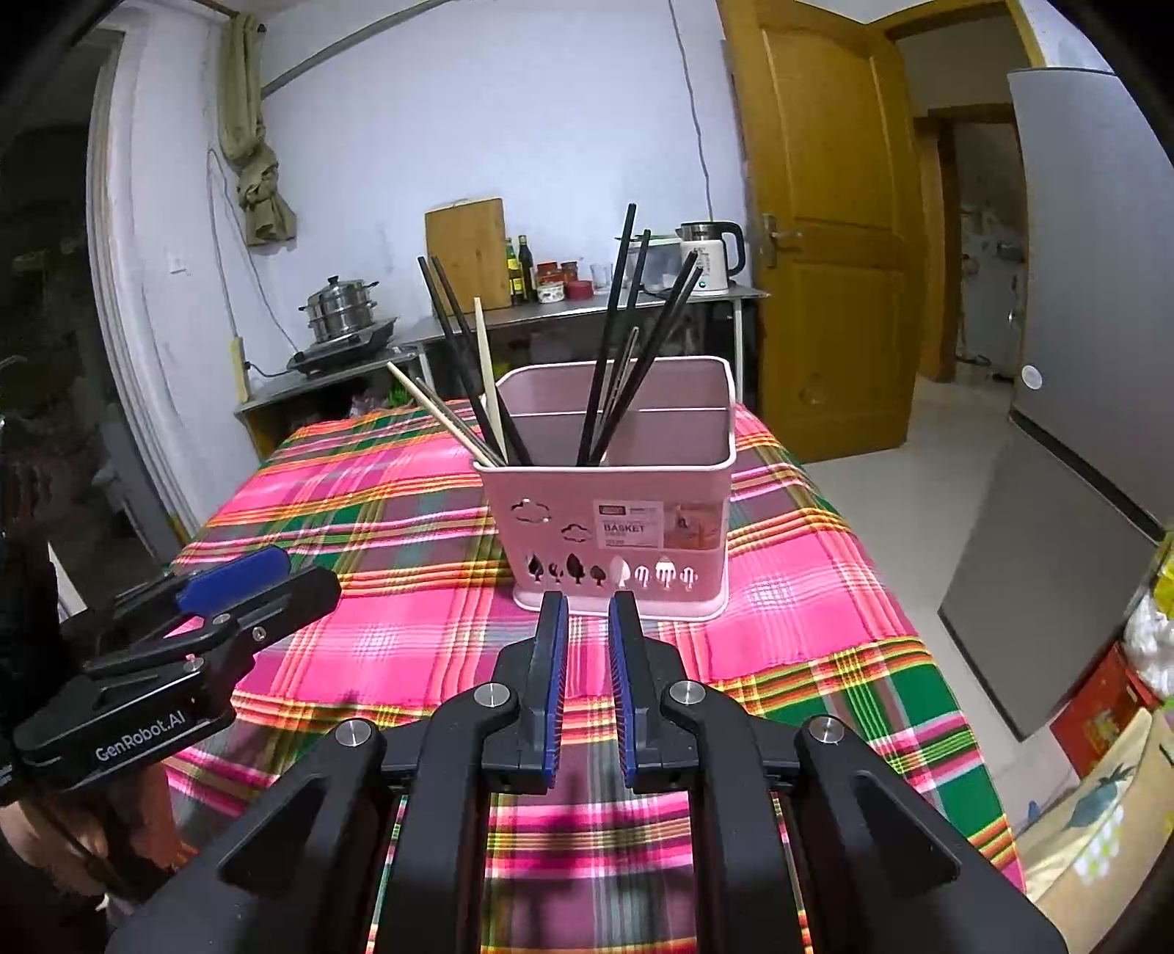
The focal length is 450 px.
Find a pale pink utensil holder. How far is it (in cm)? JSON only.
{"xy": [642, 521], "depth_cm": 24.4}
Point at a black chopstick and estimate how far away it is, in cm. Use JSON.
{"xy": [515, 442], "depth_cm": 28.3}
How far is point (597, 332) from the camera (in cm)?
163.9
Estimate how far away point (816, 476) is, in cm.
162.5
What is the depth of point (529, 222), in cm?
148.1
